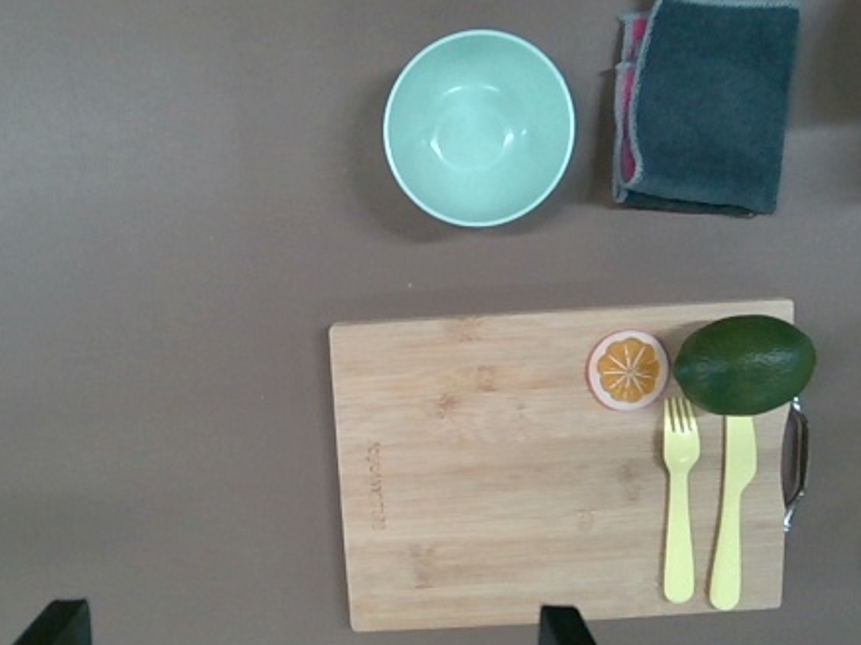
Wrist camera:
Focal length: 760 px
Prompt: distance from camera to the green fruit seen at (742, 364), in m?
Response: ~0.482m

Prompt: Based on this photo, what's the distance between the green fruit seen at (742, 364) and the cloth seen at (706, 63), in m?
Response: ~0.203m

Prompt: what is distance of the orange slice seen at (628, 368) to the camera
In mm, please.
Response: ~540mm

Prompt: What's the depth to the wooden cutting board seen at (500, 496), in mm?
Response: ~562mm

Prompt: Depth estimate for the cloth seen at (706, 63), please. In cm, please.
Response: ~50.6cm

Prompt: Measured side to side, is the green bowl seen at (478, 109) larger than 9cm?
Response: yep

